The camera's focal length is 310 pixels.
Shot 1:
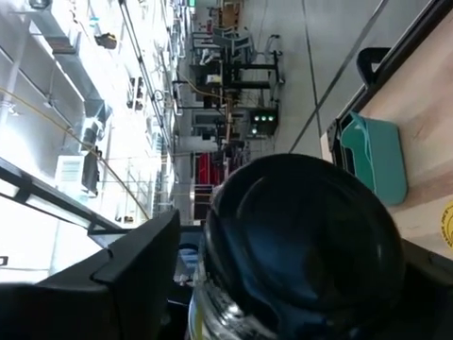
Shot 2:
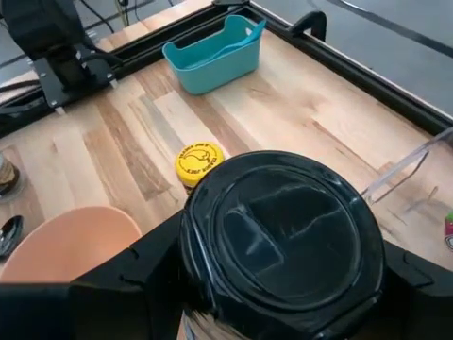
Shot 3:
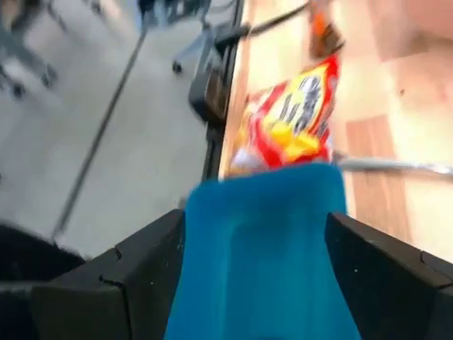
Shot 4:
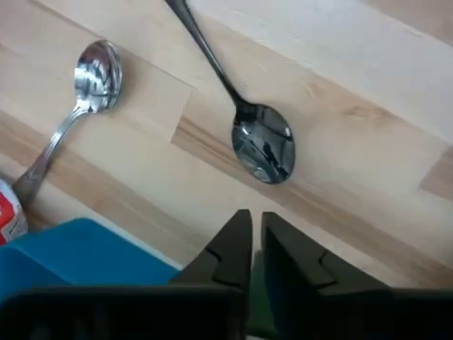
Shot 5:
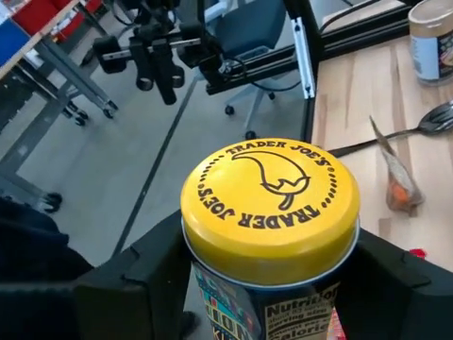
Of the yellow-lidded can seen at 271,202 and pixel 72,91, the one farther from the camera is pixel 72,91.
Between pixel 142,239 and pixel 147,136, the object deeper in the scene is pixel 147,136.
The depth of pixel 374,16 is 61 cm.
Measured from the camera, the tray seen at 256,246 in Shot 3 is 28 cm away.
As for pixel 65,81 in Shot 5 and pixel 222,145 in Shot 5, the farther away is pixel 65,81 in Shot 5.
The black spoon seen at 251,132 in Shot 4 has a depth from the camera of 19 cm.
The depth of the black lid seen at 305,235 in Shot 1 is 7 cm.
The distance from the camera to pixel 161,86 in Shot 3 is 213 cm.
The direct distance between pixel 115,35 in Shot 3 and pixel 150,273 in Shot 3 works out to 343 cm.
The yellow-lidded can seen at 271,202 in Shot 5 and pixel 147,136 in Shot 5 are 266 cm apart.
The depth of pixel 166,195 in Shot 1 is 465 cm.
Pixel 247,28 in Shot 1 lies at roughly 506 cm from the camera.
